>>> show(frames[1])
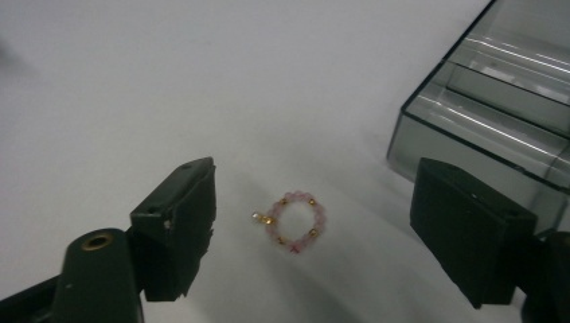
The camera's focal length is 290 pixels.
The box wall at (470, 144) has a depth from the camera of 9.8 cm.
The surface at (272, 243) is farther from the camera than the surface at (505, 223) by 7.0 cm.
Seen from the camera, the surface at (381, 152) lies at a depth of 15.2 cm.
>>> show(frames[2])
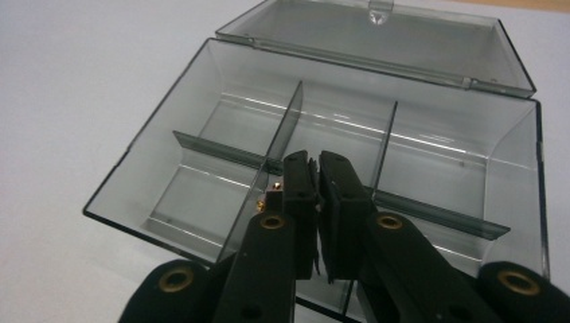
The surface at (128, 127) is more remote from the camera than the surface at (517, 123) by 6.0 cm.
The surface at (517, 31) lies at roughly 22.8 cm from the camera.
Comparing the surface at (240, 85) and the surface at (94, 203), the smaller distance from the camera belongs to the surface at (94, 203).
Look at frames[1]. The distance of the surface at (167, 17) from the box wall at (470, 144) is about 24.0 cm.
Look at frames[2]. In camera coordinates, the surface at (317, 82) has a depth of 18.1 cm.
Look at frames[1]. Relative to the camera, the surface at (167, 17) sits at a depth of 23.9 cm.
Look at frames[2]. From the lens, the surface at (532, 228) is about 12.4 cm away.
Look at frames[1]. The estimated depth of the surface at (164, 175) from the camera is 15.6 cm.
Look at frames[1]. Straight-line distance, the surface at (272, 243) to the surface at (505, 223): 9.1 cm.
